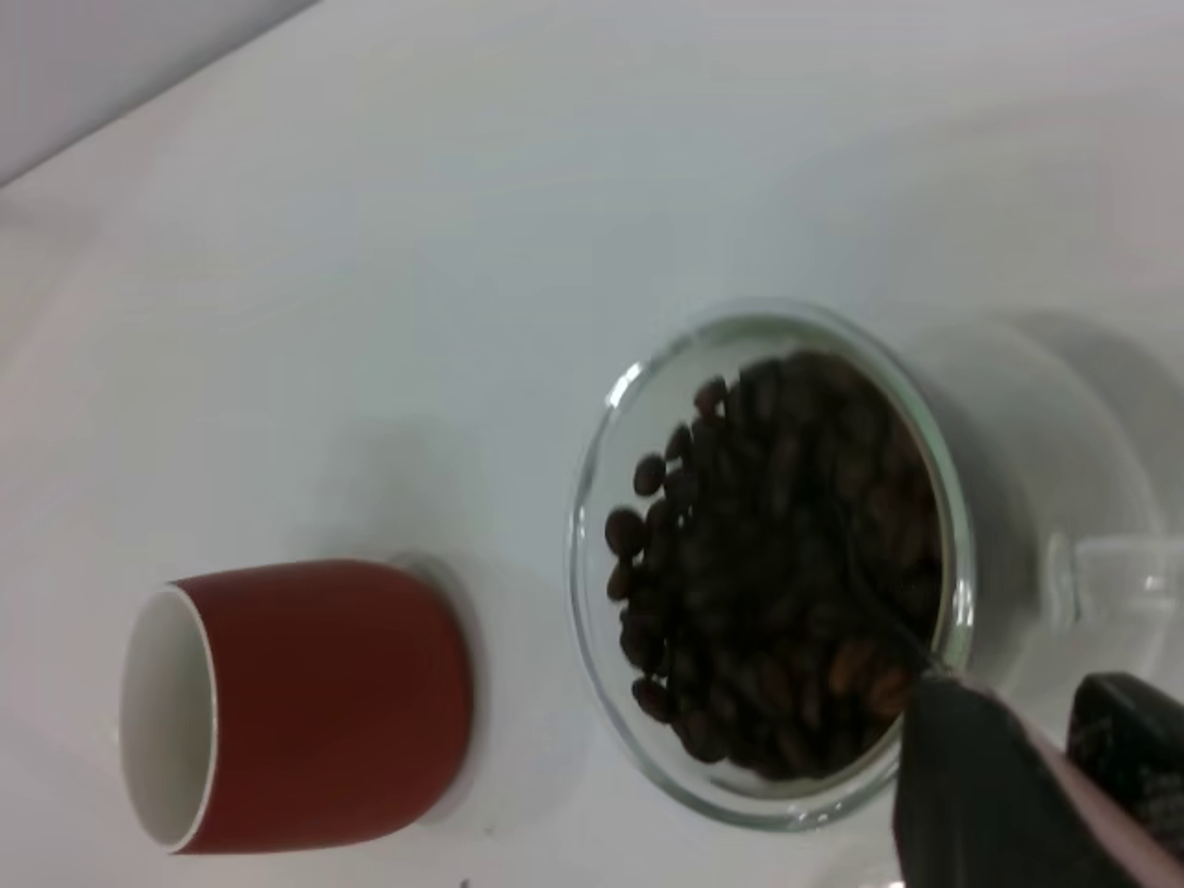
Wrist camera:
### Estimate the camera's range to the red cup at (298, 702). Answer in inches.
12.8 inches

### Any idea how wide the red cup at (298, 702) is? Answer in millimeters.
111 millimeters

